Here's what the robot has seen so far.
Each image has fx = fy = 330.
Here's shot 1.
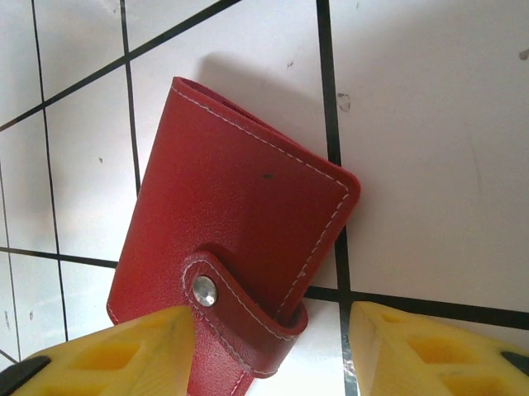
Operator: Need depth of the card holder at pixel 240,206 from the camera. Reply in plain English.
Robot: The camera is 0.094 metres from the card holder at pixel 240,206.
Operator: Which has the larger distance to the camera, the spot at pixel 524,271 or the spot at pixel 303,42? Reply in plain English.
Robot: My answer is the spot at pixel 303,42.
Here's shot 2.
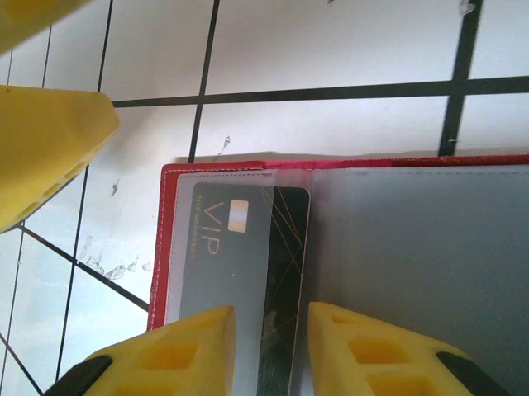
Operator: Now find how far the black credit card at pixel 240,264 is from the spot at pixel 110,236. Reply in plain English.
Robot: Somewhere around 0.104 metres.
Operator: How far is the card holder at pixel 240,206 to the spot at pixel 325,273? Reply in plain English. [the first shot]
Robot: About 0.033 metres apart.
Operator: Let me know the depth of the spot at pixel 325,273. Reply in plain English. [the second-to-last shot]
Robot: Close to 0.099 metres.
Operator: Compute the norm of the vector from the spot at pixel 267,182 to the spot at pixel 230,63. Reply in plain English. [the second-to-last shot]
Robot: Close to 0.052 metres.
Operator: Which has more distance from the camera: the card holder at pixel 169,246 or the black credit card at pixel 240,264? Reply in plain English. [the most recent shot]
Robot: The card holder, it's more distant.
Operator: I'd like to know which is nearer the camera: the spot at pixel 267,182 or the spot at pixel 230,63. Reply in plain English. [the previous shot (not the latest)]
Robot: The closer one is the spot at pixel 267,182.
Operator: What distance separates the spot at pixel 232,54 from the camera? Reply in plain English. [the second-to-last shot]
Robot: Looks like 0.114 metres.
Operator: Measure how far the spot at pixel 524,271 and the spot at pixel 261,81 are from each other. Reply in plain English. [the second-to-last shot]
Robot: My estimate is 0.088 metres.
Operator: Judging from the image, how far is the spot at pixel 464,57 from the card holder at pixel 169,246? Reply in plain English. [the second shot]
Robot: Somewhere around 0.122 metres.
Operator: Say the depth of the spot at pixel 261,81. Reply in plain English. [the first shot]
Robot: It's 0.107 metres away.
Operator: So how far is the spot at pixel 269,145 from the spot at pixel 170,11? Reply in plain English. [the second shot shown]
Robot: Estimated: 0.099 metres.
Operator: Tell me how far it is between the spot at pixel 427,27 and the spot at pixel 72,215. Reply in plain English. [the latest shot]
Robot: ~0.219 metres
